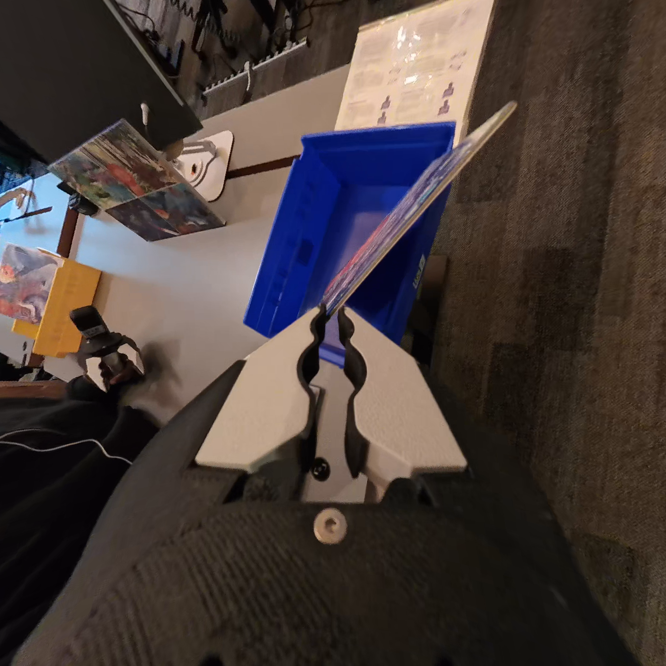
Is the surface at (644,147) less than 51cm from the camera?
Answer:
Nope.
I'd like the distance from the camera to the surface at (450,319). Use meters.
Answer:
Approximately 1.030m.
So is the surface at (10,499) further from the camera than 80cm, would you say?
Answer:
Nope.
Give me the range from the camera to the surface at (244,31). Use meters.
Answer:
Approximately 1.847m.
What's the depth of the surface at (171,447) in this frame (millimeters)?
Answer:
Approximately 67mm.
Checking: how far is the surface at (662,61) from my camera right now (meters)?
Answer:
Approximately 0.831m.
